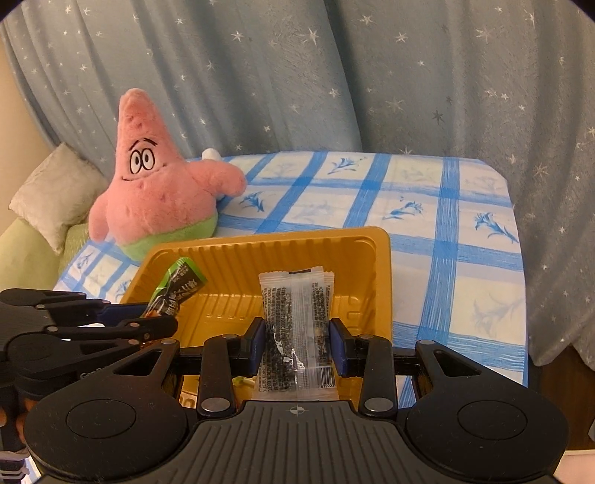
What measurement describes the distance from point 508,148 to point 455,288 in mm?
326

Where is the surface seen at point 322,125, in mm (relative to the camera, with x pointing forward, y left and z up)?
(457, -46, 236)

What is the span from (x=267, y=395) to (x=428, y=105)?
0.510 metres

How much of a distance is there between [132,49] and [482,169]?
2.733 feet

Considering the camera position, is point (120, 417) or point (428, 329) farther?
point (428, 329)

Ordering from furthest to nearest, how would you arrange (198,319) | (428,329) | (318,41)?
(318,41) → (198,319) → (428,329)

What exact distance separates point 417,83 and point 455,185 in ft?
0.686

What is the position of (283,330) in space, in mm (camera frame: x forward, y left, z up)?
(138, 6, -37)

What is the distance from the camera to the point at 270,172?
501 mm

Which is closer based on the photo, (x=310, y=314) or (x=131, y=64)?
(x=310, y=314)

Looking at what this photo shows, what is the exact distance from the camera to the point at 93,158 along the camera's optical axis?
96.5 centimetres

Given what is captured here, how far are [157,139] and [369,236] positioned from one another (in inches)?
11.64

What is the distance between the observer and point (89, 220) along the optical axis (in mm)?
334

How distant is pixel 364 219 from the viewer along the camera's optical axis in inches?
13.64

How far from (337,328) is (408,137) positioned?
1.616ft

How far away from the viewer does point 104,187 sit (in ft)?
3.390

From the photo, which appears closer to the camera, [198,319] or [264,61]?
[198,319]

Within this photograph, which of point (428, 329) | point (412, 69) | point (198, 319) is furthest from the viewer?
point (412, 69)

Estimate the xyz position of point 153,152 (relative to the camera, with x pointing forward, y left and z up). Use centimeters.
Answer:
(31.7, 19.0, 13.9)

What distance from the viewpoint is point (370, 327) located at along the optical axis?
0.190 metres

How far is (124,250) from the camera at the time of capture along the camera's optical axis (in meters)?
0.349

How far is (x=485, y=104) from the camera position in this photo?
12.94 inches

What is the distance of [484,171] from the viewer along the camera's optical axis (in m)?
0.352
